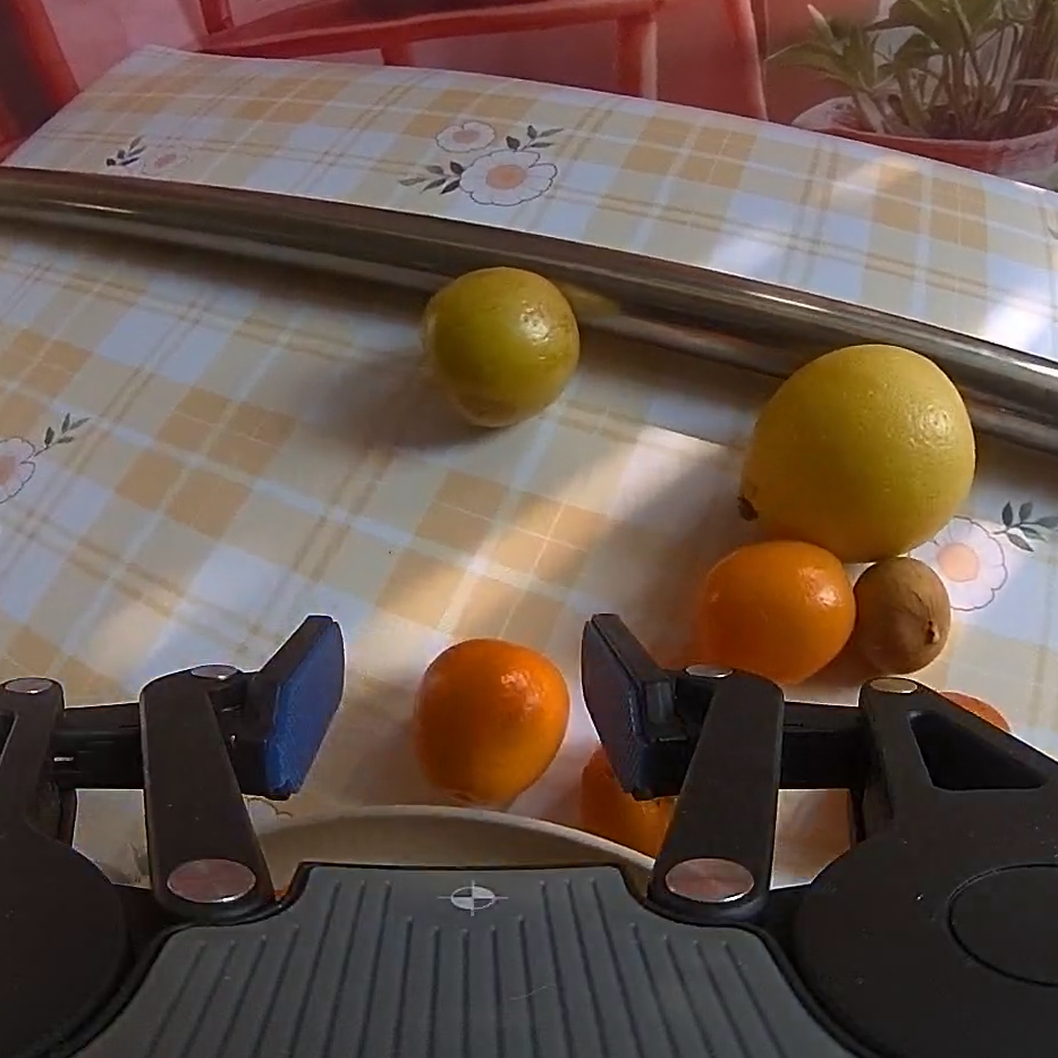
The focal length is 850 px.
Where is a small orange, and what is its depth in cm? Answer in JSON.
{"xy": [489, 714], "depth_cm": 17.4}
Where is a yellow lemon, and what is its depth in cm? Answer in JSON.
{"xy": [865, 450], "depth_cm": 18.2}
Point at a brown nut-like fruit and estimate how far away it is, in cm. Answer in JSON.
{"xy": [899, 615], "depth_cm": 17.8}
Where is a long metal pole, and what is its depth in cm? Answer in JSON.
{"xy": [296, 233], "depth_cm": 29.8}
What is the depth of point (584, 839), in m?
0.157
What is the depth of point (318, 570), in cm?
23.8
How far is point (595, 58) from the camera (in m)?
0.584
